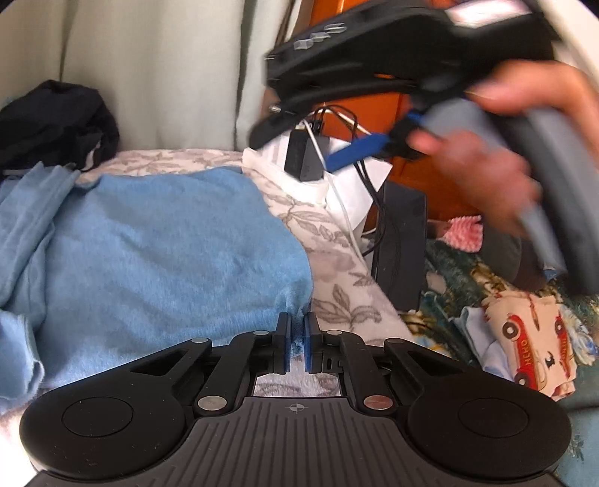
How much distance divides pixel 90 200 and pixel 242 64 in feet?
1.14

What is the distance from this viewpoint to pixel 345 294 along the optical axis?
23.4 centimetres

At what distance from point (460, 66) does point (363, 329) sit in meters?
0.18

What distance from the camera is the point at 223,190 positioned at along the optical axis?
1.134 feet

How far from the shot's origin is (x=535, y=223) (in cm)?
8.4

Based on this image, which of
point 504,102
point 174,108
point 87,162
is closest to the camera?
point 504,102

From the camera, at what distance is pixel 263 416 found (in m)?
0.06

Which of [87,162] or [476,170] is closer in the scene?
[476,170]

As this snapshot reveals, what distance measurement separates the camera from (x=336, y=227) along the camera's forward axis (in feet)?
1.09

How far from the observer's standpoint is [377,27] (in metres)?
0.08

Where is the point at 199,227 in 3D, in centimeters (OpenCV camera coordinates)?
(-9.6, -2.8, 26.5)

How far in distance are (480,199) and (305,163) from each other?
277 mm

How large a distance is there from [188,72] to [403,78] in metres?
0.45

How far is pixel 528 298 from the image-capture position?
0.30 m

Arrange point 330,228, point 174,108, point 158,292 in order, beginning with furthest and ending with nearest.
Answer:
point 174,108, point 330,228, point 158,292

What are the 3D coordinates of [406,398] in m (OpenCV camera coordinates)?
(0.031, 0.040, 0.067)

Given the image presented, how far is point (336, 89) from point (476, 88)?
0.07 meters

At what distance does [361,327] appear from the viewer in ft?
0.67

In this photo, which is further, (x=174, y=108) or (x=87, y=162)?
(x=174, y=108)

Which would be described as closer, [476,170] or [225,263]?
[476,170]

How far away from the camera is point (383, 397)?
0.202 ft

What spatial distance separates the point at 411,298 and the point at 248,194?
9.65 inches

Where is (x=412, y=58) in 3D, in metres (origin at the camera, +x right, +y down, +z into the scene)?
(0.050, -0.086, 0.091)
